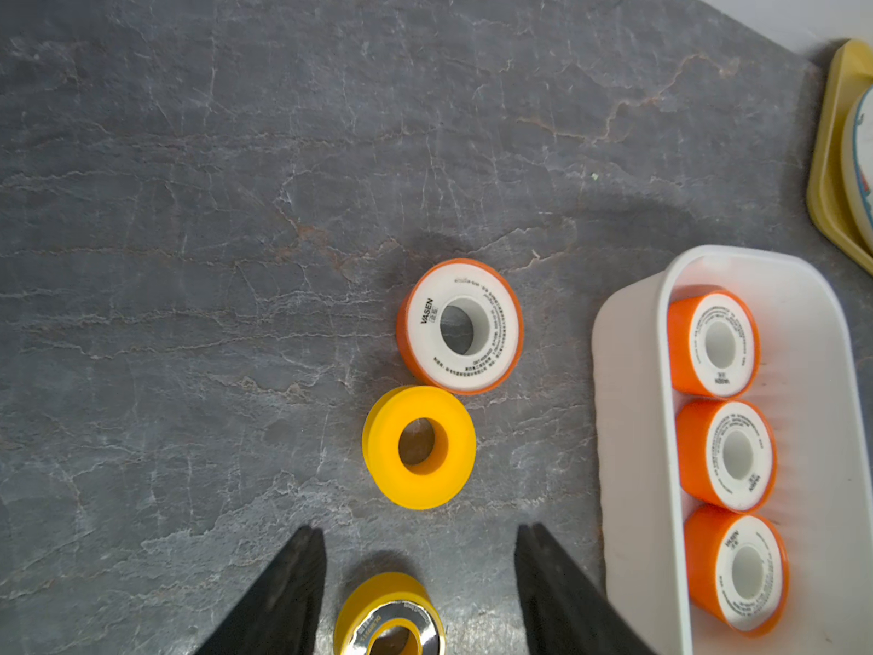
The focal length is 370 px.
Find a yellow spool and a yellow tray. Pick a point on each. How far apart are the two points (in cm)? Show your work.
Yellow spool: pixel (424, 484), depth ~ 18.6 cm
Yellow tray: pixel (833, 208), depth ~ 34.1 cm
Gap across the image ~ 42.3 cm
Depth gap = 34.1 - 18.6 = 15.5 cm
Total distance = sqrt(gap across the image**2 + depth gap**2) = sqrt(42.3**2 + 15.5**2) = 45.1 cm
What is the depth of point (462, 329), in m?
0.228
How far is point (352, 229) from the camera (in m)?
0.215
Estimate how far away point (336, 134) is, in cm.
21.8
